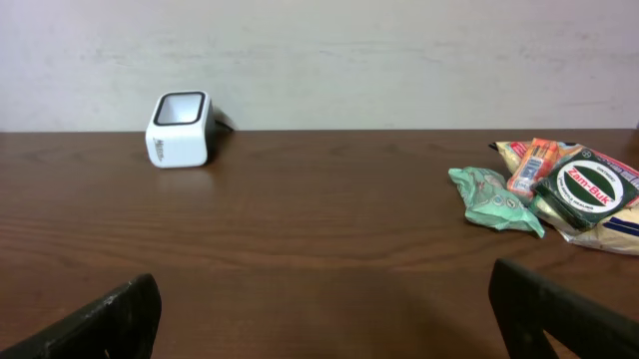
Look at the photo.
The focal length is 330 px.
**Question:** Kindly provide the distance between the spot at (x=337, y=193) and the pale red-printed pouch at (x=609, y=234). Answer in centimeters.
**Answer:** approx. 28.6 centimeters

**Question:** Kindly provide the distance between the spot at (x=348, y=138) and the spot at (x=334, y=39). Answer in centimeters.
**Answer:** approx. 16.9 centimeters

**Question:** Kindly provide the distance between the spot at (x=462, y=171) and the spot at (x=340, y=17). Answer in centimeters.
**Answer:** approx. 30.2 centimeters

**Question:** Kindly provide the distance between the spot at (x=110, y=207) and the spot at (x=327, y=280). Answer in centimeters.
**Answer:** approx. 30.6 centimeters

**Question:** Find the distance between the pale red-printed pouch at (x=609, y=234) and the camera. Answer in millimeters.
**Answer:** approx. 308 millimeters

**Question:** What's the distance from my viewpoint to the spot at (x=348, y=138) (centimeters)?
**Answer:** approx. 59.2 centimeters

